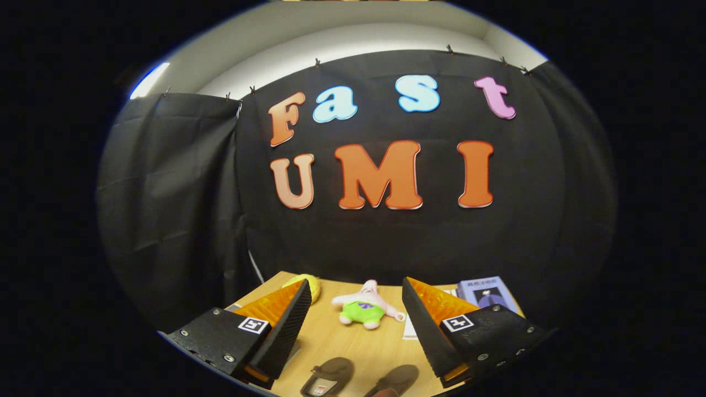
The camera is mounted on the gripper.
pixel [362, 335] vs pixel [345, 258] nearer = pixel [362, 335]
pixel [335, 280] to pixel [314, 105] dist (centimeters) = 107
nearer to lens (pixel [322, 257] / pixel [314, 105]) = pixel [314, 105]
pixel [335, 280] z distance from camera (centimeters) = 93
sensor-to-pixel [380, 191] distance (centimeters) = 74
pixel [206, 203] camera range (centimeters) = 78
